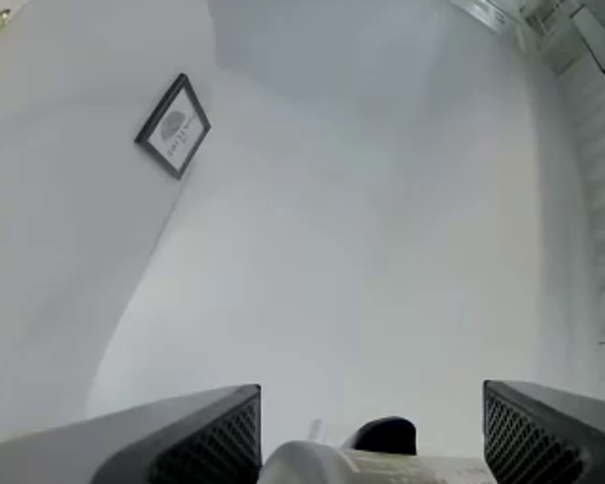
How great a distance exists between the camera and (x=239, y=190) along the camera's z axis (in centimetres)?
62.8

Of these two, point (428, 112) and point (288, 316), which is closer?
point (288, 316)

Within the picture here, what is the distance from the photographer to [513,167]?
2.254 ft

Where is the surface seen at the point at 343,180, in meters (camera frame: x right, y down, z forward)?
(0.088, -0.140, 0.638)

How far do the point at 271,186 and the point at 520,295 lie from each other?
0.65m

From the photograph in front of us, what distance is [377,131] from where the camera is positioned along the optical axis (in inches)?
27.25

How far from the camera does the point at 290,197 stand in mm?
618

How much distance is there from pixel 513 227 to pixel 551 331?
30.1cm

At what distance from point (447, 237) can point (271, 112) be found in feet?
1.73

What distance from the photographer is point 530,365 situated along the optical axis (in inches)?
19.63

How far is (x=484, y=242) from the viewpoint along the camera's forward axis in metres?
0.60

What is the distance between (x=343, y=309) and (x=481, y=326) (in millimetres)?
318

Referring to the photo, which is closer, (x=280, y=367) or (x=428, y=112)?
(x=280, y=367)

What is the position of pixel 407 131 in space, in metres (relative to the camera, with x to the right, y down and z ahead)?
(0.268, -0.302, 0.699)

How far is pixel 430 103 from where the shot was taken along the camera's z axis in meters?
0.75

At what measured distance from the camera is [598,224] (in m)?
0.63

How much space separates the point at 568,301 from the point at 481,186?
0.42 m

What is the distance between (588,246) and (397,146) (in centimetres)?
72.1

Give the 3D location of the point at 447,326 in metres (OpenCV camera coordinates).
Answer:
(0.298, 0.182, 0.534)

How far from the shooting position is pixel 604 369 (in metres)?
0.47

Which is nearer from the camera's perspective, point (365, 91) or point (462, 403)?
point (462, 403)
